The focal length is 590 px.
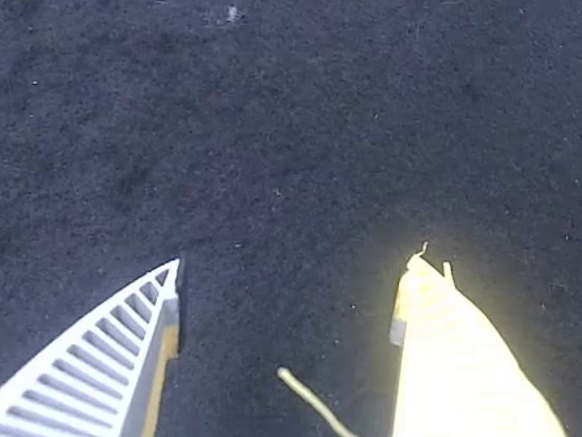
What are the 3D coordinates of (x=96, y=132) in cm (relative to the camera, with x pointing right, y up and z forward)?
(-6.8, 3.0, 20.3)

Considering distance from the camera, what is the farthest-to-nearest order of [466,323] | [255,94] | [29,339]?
[255,94] > [29,339] > [466,323]

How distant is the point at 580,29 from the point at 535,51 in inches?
1.46

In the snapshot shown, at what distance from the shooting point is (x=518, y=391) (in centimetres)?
9.4

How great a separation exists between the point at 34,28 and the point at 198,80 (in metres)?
0.065

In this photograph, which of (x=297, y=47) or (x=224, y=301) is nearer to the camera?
(x=224, y=301)

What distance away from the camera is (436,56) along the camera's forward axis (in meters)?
0.265

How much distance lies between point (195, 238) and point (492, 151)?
12.8 centimetres

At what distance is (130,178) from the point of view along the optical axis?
0.649 ft

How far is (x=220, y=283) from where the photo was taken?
188mm

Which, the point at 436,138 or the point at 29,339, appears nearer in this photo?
the point at 29,339

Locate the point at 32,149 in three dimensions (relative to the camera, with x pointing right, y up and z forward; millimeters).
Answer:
(-87, 23, 194)

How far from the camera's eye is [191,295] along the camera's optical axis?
184 mm

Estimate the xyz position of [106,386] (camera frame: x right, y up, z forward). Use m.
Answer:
(-0.029, -0.026, 0.093)

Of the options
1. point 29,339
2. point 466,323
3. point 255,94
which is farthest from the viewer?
point 255,94

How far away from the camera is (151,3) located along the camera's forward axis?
238 mm

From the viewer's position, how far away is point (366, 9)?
26.9 centimetres

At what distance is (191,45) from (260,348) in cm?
12.4

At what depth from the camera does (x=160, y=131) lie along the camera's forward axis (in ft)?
0.687

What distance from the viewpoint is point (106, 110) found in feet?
0.683

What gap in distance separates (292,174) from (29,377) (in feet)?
0.444

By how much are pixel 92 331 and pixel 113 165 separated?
4.15 inches

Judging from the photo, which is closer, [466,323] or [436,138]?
[466,323]
